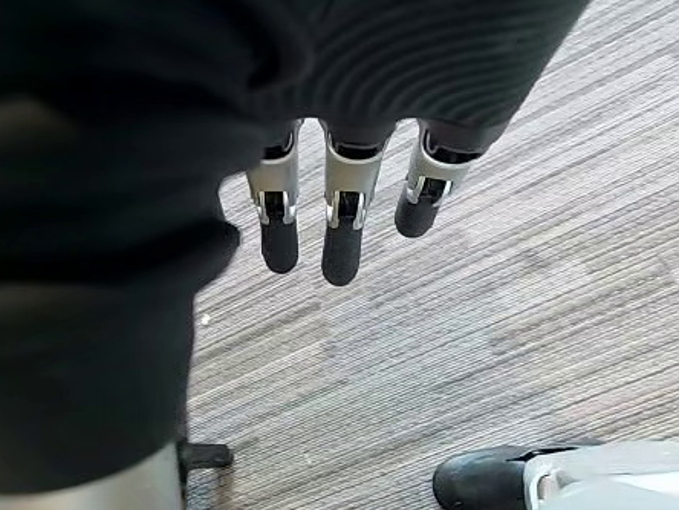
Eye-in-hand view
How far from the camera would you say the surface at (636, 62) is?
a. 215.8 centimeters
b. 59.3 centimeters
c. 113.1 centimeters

b.

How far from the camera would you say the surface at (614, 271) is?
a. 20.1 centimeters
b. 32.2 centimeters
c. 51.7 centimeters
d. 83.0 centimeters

c.

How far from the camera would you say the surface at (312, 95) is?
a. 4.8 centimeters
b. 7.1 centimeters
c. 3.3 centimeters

b.

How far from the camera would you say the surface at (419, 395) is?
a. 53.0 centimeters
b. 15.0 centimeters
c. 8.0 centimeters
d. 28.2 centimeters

a.

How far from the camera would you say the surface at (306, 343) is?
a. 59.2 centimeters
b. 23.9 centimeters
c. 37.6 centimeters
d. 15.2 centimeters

a.

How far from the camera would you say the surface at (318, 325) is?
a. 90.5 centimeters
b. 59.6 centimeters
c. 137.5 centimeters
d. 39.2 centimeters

b.

